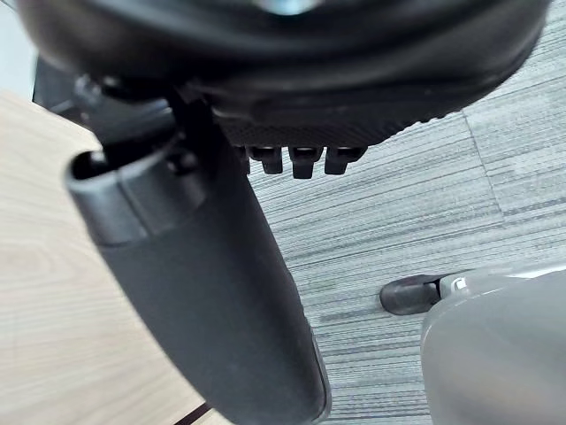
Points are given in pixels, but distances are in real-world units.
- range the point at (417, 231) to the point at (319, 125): 54.5 cm
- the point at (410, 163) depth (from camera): 57.0 cm
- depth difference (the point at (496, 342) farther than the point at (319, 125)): 11.8 cm
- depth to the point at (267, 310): 7.3 cm
